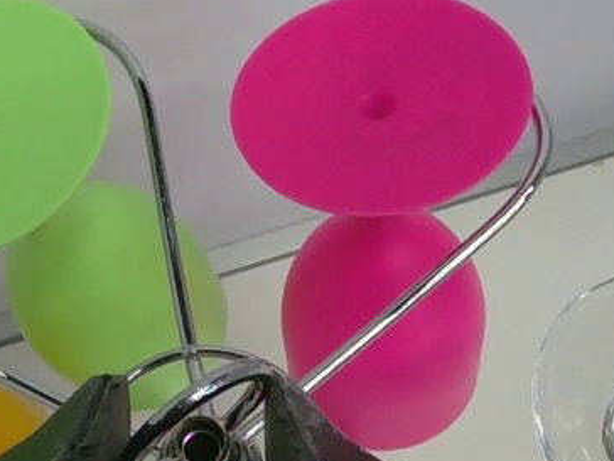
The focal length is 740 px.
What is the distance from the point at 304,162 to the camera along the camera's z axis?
18.1 cm

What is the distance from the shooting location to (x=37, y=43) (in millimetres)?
179

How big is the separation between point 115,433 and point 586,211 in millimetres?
567

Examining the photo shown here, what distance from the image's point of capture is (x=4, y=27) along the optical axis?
0.181 meters

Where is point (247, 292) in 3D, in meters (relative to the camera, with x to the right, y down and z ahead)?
(-0.047, 0.048, 0.554)

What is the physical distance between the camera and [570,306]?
56.4 cm

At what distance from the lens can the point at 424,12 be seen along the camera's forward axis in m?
0.199

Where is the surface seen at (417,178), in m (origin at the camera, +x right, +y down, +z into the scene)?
(0.025, -0.012, 0.175)

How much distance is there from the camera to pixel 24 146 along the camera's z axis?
0.165 m

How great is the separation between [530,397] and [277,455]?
467mm

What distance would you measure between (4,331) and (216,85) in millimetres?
250

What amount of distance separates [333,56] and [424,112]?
0.029 m

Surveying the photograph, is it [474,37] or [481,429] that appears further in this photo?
[481,429]

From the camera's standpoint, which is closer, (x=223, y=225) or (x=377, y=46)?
(x=377, y=46)

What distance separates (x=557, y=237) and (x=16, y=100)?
502mm

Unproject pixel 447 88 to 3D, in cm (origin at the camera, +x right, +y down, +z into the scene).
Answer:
(3.3, -3.4, 18.7)

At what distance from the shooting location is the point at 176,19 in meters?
0.383

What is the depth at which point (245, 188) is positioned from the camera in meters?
0.523

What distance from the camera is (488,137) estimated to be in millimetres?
178
